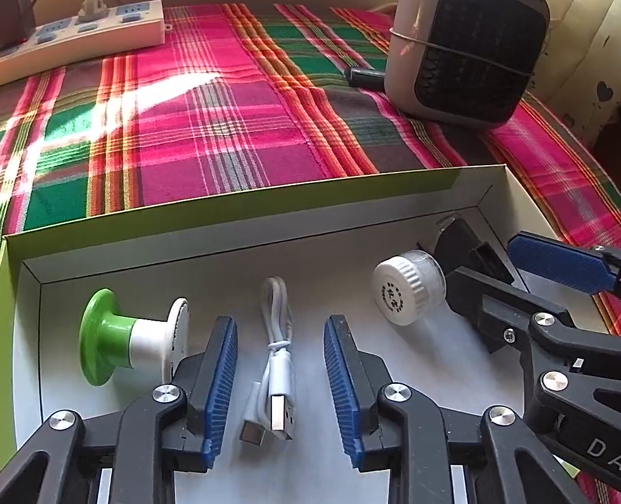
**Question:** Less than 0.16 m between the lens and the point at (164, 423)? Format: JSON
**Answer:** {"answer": true}

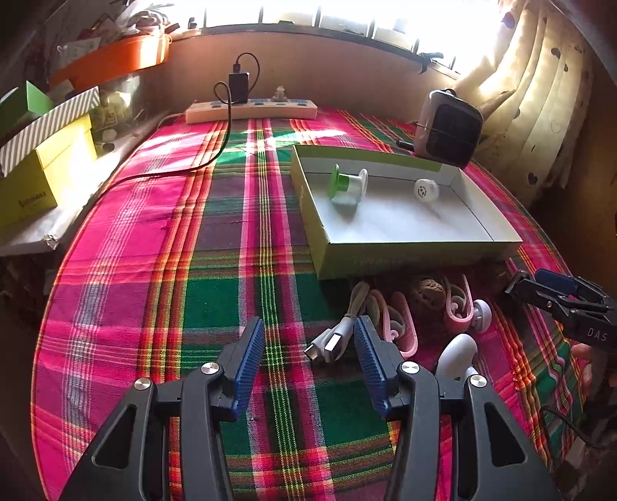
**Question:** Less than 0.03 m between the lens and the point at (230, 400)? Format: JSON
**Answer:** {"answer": false}

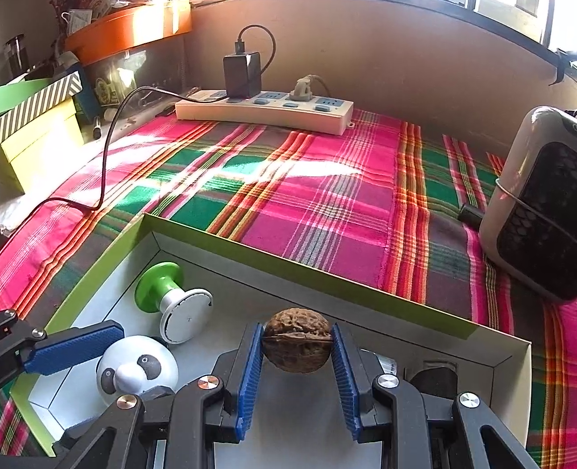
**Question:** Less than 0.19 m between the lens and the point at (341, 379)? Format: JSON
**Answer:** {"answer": true}

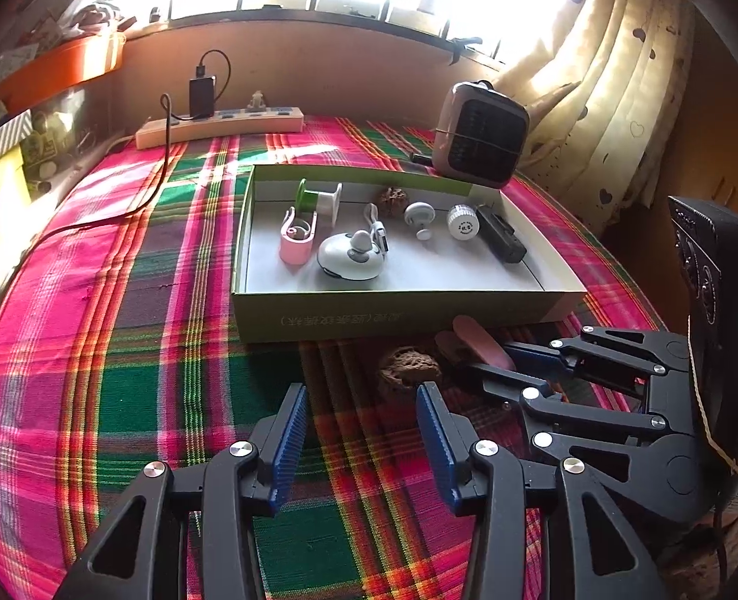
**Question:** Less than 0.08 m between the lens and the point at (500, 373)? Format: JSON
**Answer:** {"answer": false}

